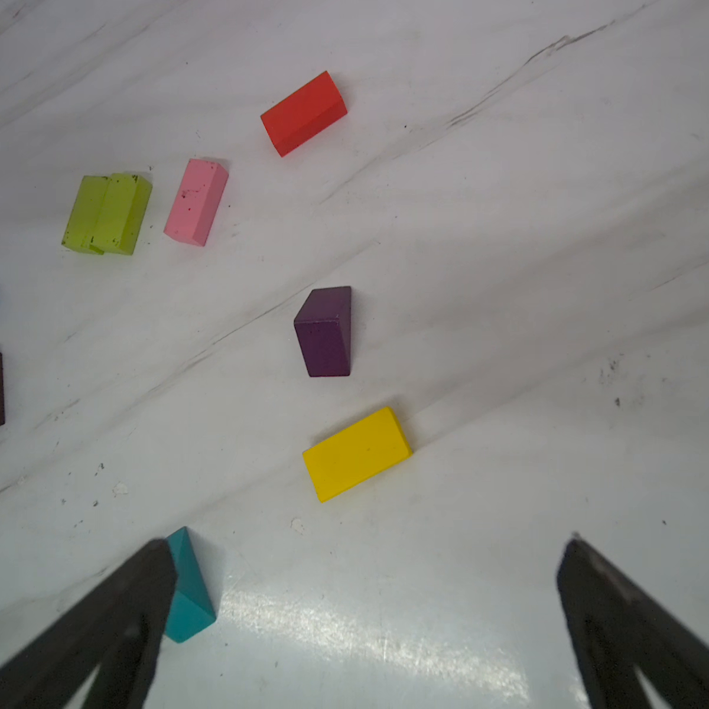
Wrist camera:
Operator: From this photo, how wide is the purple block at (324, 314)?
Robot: About 34 millimetres, judging by the image.
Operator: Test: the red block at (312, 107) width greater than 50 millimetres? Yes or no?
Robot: No.
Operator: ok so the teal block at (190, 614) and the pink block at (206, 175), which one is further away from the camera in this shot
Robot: Farther: the pink block
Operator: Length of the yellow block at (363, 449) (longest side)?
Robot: Around 60 millimetres long.
